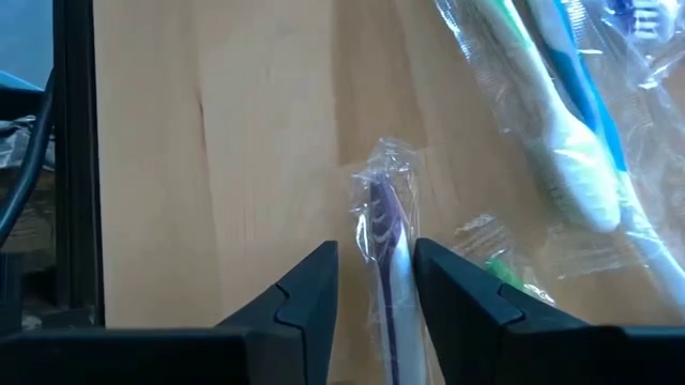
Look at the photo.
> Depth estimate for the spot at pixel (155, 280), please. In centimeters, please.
The depth is 11.8 cm.
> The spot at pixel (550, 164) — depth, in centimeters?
Estimated at 9.0 cm.
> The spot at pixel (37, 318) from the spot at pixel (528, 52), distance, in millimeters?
It comes to 183 mm.
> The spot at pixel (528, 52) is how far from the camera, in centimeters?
Somewhere near 9.2 cm.
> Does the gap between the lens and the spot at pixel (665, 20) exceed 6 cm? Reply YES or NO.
YES
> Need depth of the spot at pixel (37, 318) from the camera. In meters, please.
Close to 0.124 m.
